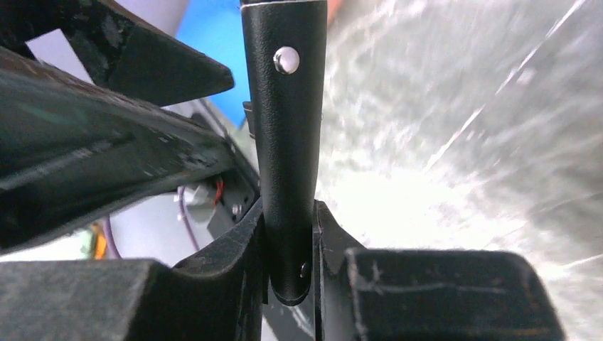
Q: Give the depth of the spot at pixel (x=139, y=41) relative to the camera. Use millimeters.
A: 168 mm
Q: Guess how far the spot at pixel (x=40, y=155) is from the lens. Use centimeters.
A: 9.8 cm
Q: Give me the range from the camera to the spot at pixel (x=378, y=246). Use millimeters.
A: 312 mm
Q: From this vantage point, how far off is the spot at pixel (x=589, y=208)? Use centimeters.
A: 21.8 cm
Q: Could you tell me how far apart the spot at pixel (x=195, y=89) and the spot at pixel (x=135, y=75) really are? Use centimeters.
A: 3.3 cm
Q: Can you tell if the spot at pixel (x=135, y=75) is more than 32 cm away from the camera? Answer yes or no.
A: No
